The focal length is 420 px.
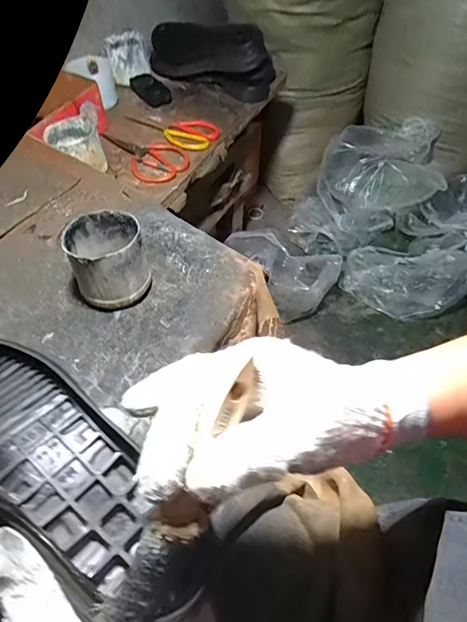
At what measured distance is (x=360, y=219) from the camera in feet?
4.514

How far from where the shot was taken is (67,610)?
214 mm

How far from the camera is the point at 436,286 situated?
1159 mm

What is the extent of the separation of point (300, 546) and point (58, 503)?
24.8cm

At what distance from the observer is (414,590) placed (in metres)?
0.368

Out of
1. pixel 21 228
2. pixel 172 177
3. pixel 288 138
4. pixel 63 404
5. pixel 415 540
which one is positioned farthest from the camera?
pixel 288 138

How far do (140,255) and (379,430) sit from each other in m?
0.346

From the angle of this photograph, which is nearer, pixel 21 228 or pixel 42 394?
pixel 42 394

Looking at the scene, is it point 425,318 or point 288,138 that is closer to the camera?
point 425,318

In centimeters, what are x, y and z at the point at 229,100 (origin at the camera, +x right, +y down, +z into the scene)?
(-0.8, -47.1, 93.2)

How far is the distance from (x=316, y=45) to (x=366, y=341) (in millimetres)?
868

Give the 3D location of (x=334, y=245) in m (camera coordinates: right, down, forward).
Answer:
(0.326, -0.212, 1.339)

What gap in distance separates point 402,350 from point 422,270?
9.20 inches

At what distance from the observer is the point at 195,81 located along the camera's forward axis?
1014 millimetres

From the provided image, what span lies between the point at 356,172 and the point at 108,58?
76.8 centimetres

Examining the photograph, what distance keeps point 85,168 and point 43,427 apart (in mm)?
532

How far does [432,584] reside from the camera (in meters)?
0.282

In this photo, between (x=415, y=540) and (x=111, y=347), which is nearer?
(x=415, y=540)

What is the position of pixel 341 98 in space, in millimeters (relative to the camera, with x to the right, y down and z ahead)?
(357, -703, 1376)

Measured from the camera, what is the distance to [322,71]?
50.73 inches

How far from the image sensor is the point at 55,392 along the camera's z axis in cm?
30.1

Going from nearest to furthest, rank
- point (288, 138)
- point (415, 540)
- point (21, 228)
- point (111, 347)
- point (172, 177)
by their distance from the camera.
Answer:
point (415, 540) < point (111, 347) < point (21, 228) < point (172, 177) < point (288, 138)

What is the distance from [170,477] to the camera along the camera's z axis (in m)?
0.193
